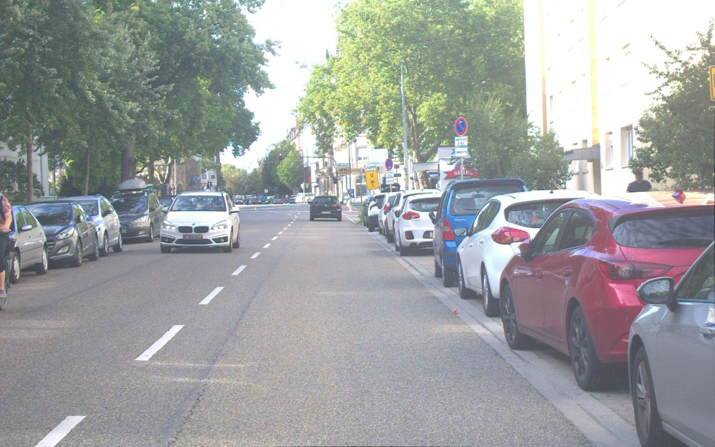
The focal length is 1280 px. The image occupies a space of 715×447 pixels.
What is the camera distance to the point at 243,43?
65.2m

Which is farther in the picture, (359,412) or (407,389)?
(407,389)

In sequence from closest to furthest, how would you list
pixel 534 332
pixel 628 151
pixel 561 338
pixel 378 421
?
pixel 378 421
pixel 561 338
pixel 534 332
pixel 628 151

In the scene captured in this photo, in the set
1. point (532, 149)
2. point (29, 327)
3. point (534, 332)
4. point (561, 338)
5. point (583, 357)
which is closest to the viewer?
point (583, 357)

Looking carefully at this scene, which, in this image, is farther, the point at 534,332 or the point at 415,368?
the point at 534,332

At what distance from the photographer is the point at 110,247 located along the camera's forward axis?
3006cm

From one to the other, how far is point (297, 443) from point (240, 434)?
468 millimetres

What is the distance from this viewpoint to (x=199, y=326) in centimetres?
1465

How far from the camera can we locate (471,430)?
8.41 m

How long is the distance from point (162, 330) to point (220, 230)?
59.2 feet

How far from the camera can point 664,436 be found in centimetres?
715

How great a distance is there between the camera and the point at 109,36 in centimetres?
4257

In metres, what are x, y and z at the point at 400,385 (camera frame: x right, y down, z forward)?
(0.37, 1.33, 10.24)

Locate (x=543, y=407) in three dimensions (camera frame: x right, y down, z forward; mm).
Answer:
(1345, 1338, 9112)

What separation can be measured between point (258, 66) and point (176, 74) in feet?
14.6

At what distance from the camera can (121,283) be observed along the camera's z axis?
829 inches

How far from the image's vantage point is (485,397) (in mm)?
9607

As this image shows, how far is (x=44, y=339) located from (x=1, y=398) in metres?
3.78

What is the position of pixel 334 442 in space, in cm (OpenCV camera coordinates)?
(-12, 138, 793)

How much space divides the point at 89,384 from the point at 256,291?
30.8 ft

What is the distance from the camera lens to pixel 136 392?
387 inches

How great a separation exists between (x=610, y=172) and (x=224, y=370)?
4180 cm

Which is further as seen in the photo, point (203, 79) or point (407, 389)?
point (203, 79)
